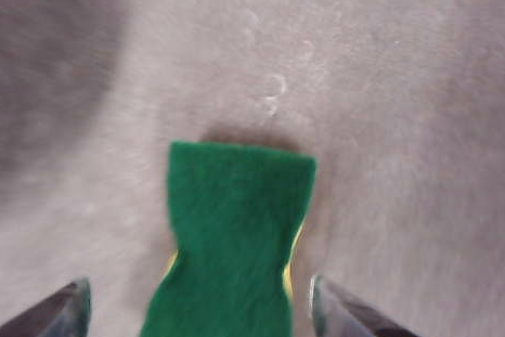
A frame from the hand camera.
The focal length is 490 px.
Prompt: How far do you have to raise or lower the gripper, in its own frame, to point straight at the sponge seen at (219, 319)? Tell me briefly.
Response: The gripper should go 0.05 m down.

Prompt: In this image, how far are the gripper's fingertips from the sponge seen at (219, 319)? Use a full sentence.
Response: Measured from the fingertips, the sponge seen at (219, 319) is 0.08 m away.

